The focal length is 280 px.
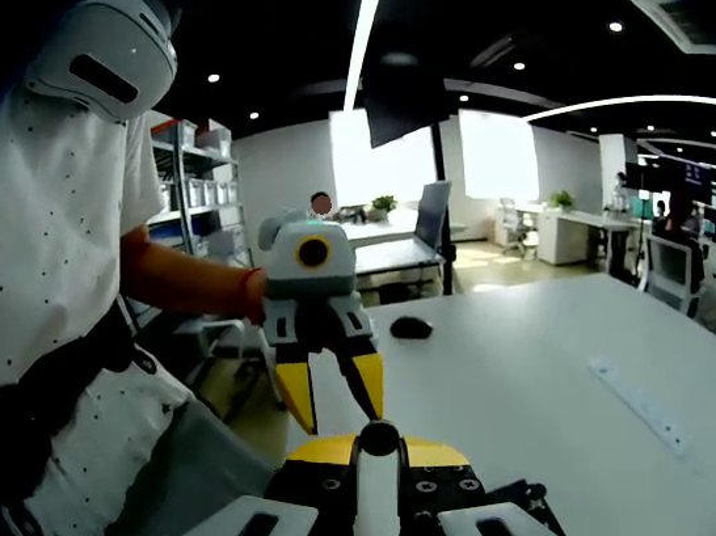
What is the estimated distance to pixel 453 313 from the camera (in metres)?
0.704

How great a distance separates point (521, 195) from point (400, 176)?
7.570 ft

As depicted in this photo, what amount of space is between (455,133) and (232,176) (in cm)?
352.8

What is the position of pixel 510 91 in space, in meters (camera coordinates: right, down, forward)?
(2.259, -2.858, 3.206)

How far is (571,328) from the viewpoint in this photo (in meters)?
0.534

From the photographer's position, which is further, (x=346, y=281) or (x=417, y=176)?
(x=417, y=176)

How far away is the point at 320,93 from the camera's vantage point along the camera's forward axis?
11.824 ft

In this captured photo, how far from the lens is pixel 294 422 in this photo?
1.304ft

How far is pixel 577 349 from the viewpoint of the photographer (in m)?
0.451

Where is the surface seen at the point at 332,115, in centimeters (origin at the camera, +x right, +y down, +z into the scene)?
(-42.2, -241.3, 392.1)

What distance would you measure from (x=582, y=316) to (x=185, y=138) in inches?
100.09

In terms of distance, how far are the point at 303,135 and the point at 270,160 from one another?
2.080ft

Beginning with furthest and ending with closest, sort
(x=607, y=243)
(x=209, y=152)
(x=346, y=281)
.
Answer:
(x=607, y=243), (x=209, y=152), (x=346, y=281)

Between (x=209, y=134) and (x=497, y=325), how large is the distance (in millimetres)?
2923

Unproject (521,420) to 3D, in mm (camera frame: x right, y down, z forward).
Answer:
(249, 225, 324)

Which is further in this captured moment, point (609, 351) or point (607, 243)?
point (607, 243)

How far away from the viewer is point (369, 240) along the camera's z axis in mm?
2246

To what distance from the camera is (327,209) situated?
11.516 ft

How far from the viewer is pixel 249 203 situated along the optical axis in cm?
412.2

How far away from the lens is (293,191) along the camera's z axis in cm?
415.4

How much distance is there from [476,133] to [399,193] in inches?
72.54

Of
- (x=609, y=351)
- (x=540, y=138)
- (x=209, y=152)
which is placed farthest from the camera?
(x=540, y=138)

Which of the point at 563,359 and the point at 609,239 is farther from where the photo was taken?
the point at 609,239
